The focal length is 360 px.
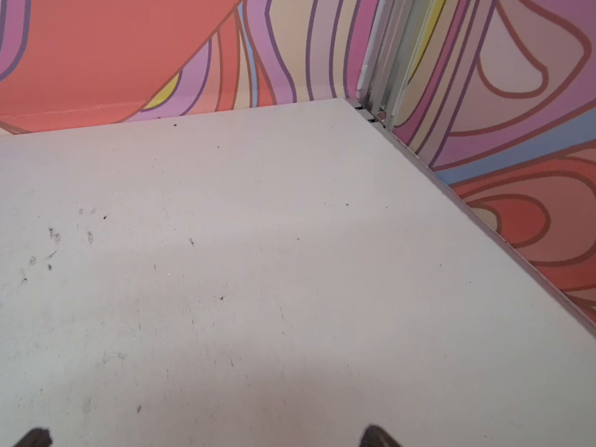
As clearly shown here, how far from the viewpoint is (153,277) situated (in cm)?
21.6

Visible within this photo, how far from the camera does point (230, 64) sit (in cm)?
40.0

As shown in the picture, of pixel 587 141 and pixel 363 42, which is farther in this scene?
pixel 363 42

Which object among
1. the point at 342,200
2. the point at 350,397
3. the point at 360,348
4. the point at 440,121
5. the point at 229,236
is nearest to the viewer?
the point at 350,397

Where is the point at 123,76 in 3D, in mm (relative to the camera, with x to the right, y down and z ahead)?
(-186, -148, 360)

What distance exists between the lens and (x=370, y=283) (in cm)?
24.5

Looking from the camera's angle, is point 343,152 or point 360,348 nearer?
point 360,348

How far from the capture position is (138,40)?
348 mm

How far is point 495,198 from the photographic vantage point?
37.9 centimetres

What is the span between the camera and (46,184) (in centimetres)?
26.4

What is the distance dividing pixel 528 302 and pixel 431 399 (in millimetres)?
96

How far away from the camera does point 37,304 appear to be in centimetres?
18.5

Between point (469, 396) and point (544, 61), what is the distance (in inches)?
9.60

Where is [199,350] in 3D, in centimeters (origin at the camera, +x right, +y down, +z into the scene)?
(-5.3, 6.5, 18.7)

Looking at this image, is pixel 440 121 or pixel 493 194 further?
pixel 440 121

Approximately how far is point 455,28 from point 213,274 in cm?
32.4

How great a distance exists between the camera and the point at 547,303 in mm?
257

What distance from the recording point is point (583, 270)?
0.322 meters

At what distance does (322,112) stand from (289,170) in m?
0.112

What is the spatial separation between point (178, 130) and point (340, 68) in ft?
0.689

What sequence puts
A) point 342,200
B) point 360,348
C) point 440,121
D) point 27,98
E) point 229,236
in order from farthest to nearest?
point 440,121 > point 27,98 > point 342,200 > point 229,236 > point 360,348

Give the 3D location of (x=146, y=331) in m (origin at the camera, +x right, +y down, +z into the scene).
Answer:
(-0.085, 0.058, 0.189)

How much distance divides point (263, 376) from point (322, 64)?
1.176 ft
